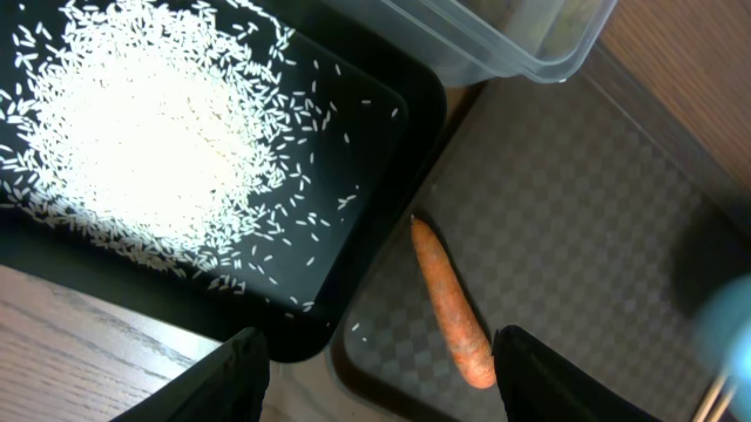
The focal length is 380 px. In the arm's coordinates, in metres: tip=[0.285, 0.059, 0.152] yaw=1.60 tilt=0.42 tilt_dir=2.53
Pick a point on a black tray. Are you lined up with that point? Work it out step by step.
Black tray: pixel (51, 253)
Spot straight below the gripper: (313, 234)
Gap right in the picture ≈ -0.143 m
Gap up in the picture ≈ -0.005 m
Picture right, in the arm's axes = (cos(yaw), sin(yaw)) = (cos(1.60), sin(1.60)) = (-0.029, 1.000)
Picture up, in the arm's axes = (-sin(yaw), cos(yaw)) = (-1.000, -0.029)
Move = gap right · picture right + gap up · picture up = -0.143 · (-0.029, 1.000) + (-0.005) · (-1.000, -0.029) = (0.009, -0.143) m
Goal = tip + move = (0.285, 0.059) + (0.009, -0.143) = (0.294, -0.084) m
Length of the move = √(0.009² + (-0.143)²) = 0.143 m
Lined up (within 0.02 m)? 0.143 ≥ 0.02, so no
